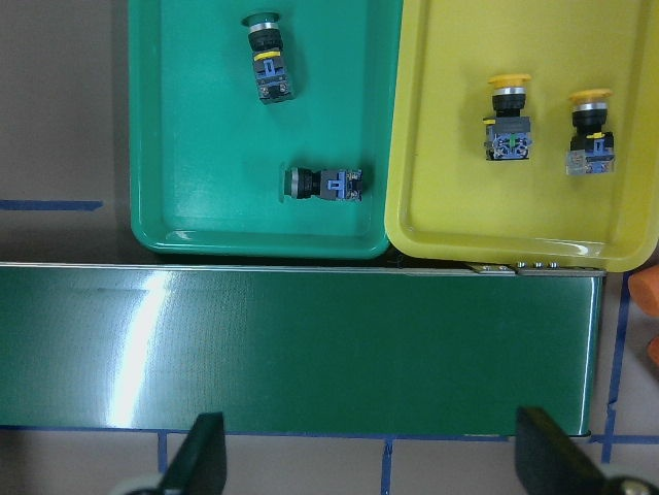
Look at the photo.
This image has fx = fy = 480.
> Which one's nearer, the surface at <26, 324> or the surface at <240, 463>?
surface at <26, 324>
> What's the depth to the surface at <477, 128>? Measure in centimeters. Just the number.
47.1
> Depth reading at the surface at <395, 324>? Measure in centimeters. Just the number.
42.6
> Judge whether the surface at <137, 396> lies more than 60 centimeters away from the camera.
Nope.
